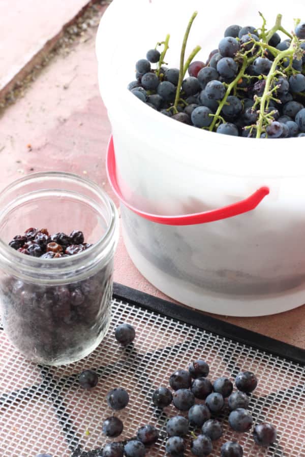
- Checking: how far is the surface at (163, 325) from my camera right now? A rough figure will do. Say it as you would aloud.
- Thirty-three inches
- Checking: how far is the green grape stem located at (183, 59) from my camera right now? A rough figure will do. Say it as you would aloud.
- Thirty-two inches
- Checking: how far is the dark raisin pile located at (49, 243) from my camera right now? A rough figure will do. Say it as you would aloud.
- Thirty-one inches
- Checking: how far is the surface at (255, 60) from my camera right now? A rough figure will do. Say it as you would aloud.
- Thirty-one inches
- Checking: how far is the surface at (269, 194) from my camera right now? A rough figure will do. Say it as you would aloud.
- Thirty inches
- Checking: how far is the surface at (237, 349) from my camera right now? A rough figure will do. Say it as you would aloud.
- Thirty-three inches
